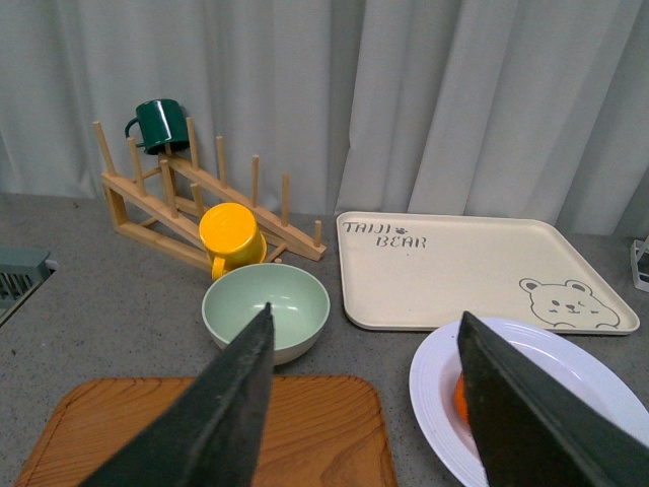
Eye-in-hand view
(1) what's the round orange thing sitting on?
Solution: it's on the pale plate at the lower right.
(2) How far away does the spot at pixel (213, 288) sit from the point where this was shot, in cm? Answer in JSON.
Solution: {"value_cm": 45.2}
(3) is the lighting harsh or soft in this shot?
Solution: soft and even
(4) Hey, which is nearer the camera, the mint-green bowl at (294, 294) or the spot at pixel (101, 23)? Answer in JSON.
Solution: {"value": "mint-green bowl at (294, 294)"}
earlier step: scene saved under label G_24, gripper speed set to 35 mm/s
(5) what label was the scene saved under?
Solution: the scene was saved under label G_24.
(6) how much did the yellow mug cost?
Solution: i can't tell the yellow mug's price from a photo.
